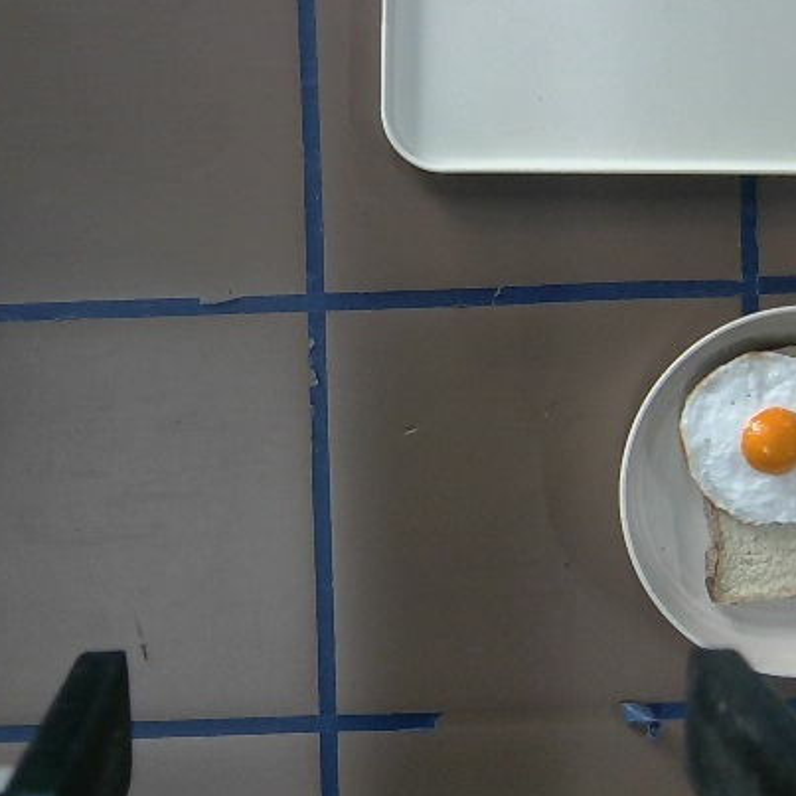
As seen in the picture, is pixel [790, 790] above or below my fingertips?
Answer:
below
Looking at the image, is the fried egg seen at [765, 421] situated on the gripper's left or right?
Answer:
right
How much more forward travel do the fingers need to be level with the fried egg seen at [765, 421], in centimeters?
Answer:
about 31.7 cm
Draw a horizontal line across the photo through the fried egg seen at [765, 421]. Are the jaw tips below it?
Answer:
yes
